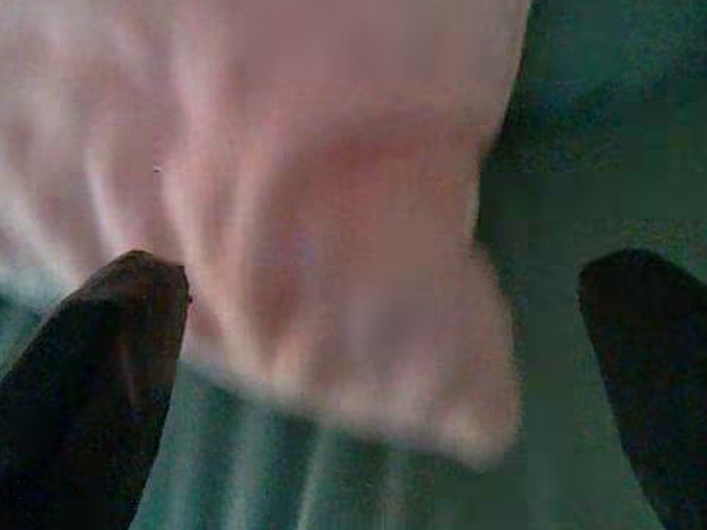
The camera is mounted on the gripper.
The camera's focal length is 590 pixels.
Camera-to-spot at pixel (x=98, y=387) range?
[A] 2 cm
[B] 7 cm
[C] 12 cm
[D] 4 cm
[B]
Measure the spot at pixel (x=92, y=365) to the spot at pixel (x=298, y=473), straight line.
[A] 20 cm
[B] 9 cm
[B]
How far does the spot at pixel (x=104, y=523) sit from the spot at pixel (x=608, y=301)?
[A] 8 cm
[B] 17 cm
[A]
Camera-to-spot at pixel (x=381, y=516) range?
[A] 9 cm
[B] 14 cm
[B]
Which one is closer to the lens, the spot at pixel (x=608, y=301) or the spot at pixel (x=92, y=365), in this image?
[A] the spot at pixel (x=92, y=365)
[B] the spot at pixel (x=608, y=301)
[A]
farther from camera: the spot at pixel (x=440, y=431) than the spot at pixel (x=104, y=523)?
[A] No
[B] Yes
[B]
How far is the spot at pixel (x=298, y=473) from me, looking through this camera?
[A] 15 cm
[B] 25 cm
[A]
